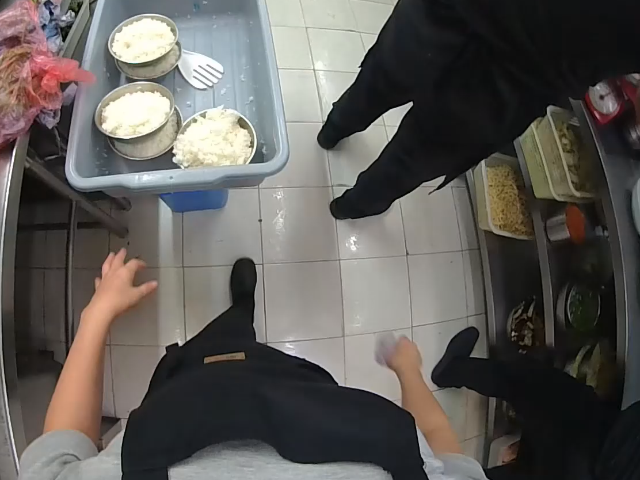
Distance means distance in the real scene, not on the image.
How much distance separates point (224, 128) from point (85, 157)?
29.0cm

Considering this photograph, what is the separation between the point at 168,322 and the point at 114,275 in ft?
2.609

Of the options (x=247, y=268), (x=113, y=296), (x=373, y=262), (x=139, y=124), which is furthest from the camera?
(x=373, y=262)

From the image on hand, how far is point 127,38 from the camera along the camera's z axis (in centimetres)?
64.0

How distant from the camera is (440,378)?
1.345 m

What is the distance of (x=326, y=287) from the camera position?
4.358ft

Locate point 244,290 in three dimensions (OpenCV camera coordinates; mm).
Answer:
(-257, 175, 1193)

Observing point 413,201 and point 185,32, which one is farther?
point 413,201

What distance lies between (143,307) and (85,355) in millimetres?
873

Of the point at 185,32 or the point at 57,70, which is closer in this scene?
the point at 57,70

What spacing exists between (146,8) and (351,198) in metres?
0.895

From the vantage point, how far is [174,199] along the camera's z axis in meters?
1.101

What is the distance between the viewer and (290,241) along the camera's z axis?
1.319 meters

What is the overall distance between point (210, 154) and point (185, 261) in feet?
2.169

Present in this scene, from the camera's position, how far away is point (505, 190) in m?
1.315

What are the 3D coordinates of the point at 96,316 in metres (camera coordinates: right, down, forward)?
(-0.283, 0.103, 0.383)

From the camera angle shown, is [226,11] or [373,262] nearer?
[226,11]

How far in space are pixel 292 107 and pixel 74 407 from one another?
1.416m

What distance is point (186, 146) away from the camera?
64.7cm

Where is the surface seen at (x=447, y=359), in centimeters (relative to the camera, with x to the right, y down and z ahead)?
(55.5, 49.9, 137.5)

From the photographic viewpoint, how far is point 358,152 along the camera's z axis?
144.8 cm

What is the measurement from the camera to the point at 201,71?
78.6 centimetres

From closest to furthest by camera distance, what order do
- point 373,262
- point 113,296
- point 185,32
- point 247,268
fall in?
point 113,296
point 185,32
point 247,268
point 373,262
